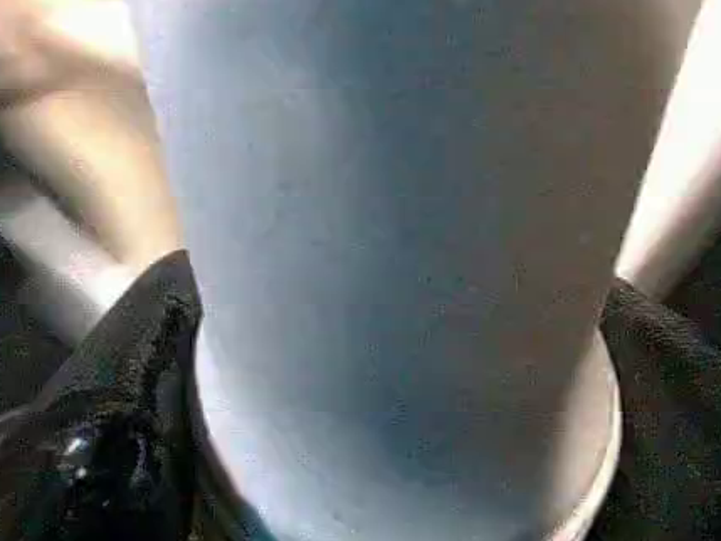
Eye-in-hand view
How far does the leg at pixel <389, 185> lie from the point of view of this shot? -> 4.6cm
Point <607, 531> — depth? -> 7.6cm
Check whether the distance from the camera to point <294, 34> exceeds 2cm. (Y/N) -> Y
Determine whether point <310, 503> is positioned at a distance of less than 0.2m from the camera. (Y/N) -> Y
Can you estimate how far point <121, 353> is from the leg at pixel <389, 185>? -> 4.0cm
